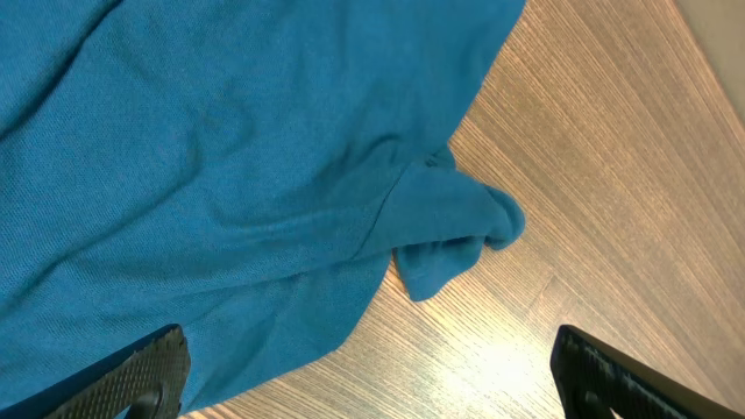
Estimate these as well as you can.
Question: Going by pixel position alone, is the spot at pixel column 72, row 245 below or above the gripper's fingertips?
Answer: The spot at pixel column 72, row 245 appears above the gripper's fingertips in the image.

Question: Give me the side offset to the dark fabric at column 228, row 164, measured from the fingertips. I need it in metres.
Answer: 0.080 metres to the left to line up with the dark fabric at column 228, row 164.

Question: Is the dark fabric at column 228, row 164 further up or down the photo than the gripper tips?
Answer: The dark fabric at column 228, row 164 is further up in the photo.

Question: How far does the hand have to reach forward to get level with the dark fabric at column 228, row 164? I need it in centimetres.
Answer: 12.8 centimetres along the approach axis.

